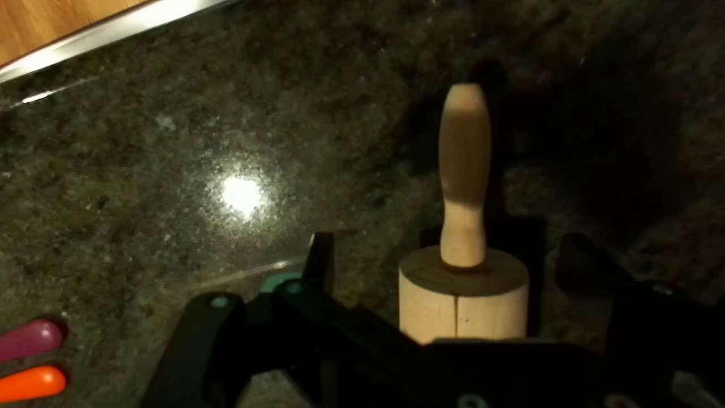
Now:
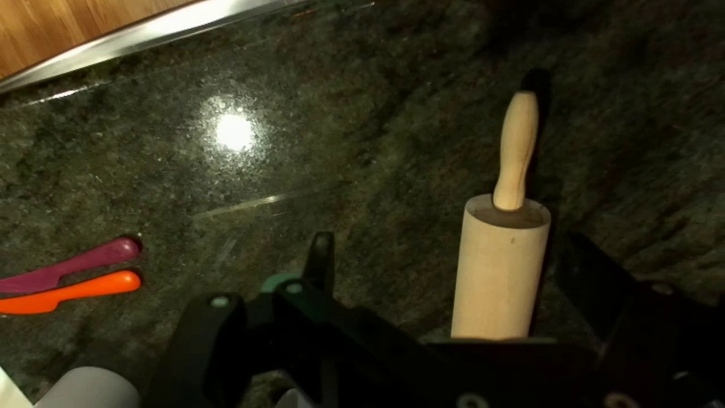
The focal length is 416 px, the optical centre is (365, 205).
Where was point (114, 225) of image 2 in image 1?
[29, 302]
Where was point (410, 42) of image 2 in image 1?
[435, 24]
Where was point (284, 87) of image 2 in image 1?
[257, 98]
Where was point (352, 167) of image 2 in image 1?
[358, 210]
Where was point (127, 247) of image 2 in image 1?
[46, 333]
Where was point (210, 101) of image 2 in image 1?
[156, 122]
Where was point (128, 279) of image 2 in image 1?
[49, 378]
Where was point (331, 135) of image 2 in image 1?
[325, 164]
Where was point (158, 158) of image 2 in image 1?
[87, 206]
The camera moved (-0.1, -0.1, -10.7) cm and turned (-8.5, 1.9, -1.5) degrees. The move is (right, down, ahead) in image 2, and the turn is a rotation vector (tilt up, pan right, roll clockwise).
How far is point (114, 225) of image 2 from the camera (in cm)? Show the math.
Same point in image 1: (29, 302)
Lens distortion: small
With the camera's turn undone = (29, 302) rotated by (8.5, -1.9, 1.5) degrees = (12, 231)
Shift in x = 12 - 114 = -102 px
Pixels from centre = 12 - 365 = -353 px
Depth = (focal length * move right - pixels from centre * move ahead) / shift = (416 * (-0.1) - (-353) * (-10.7)) / (-102) = (-41.6 - 3777.1) / (-102) = -3818.7 / (-102) = 37.4 cm
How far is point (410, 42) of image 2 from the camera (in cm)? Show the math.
Same point in image 1: (435, 24)
Lens distortion: small
With the camera's turn undone = (435, 24) rotated by (8.5, -1.9, 1.5) degrees = (432, -52)
Shift in y = -52 - 42 = -94 px
Pixels from centre = -52 - 205 = -257 px
Depth = (focal length * move down - pixels from centre * move ahead) / shift = (416 * (-0.1) - (-257) * (-10.7)) / (-94) = (-41.6 - 2749.9) / (-94) = -2791.5 / (-94) = 29.7 cm
